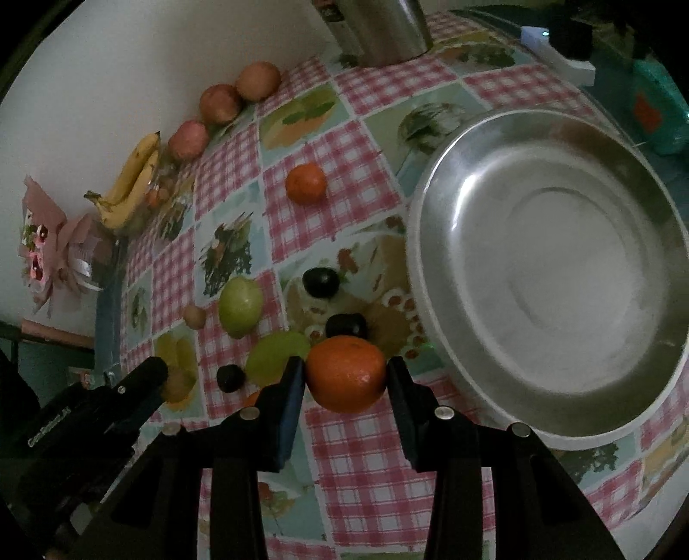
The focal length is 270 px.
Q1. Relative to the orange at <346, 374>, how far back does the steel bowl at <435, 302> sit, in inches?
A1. about 1.2 inches

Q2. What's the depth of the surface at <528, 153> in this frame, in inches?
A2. about 5.7 inches

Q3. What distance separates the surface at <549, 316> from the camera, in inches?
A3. about 5.1 inches

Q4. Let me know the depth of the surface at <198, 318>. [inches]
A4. about 9.8 inches

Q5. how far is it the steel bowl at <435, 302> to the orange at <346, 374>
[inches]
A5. about 2.6 inches

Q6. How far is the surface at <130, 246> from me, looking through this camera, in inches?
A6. about 16.8 inches

